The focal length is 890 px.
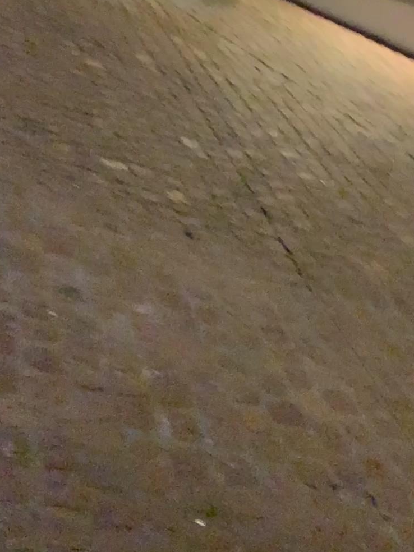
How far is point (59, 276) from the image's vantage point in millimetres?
2521

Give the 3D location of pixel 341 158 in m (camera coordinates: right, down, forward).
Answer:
(0.66, -0.58, 4.35)

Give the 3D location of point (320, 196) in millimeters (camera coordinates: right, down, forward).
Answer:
(491, -345, 3819)

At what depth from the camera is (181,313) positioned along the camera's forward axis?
101 inches

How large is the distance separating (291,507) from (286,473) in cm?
11

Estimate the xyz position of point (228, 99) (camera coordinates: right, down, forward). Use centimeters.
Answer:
(11, -92, 457)

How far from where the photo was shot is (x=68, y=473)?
6.14 feet

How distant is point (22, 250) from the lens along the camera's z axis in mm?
2569

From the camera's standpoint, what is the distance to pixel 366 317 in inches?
118

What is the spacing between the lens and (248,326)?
8.68 ft

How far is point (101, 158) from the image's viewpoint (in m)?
3.36

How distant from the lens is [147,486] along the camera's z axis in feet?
6.31

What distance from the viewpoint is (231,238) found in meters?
3.15
